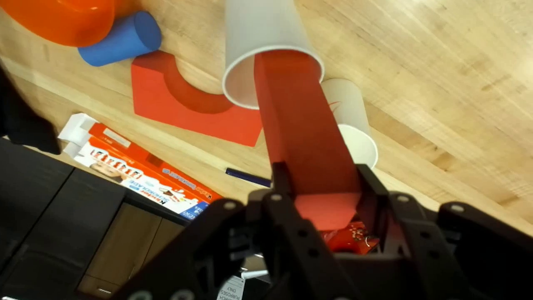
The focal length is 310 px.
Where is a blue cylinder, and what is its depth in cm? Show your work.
Position in the image: (120, 39)
Edges: (79, 53), (159, 27)
Apparent size = √((159 − 79)² + (53 − 27)²) = 84 px
Actual size ≈ 8.2 cm
Depth = focal length × actual size ÷ apparent size = 310 × 8.2 ÷ 84 = 30.3 cm
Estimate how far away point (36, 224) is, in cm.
233.4
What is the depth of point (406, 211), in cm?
11.7
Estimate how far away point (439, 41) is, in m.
0.287
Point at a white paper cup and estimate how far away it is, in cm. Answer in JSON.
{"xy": [267, 25], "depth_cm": 22.2}
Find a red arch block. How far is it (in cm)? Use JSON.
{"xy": [195, 108], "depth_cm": 34.8}
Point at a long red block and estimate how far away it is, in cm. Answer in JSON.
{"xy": [304, 124], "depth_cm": 17.6}
